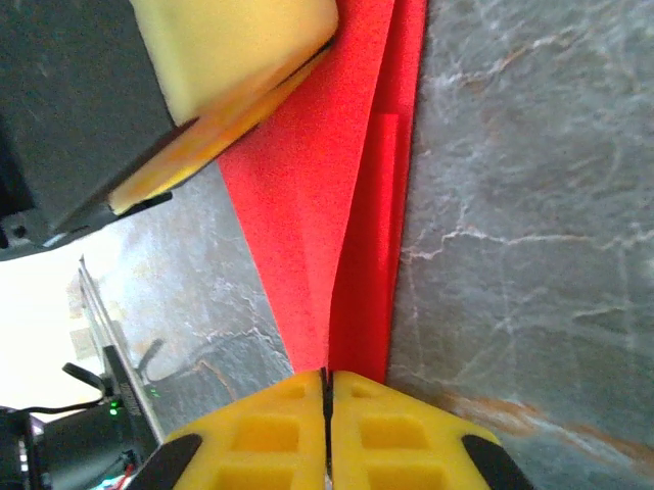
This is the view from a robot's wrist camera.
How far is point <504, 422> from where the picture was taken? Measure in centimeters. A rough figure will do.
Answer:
7 centimeters.
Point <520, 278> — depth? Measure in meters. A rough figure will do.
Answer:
0.06 meters.
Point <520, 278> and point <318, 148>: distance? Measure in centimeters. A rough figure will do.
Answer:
5 centimeters.
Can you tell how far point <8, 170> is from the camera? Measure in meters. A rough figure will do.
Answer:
0.08 meters.
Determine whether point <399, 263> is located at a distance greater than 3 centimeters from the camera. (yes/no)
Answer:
Yes.
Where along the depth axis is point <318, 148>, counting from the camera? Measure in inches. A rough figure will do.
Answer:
3 inches.
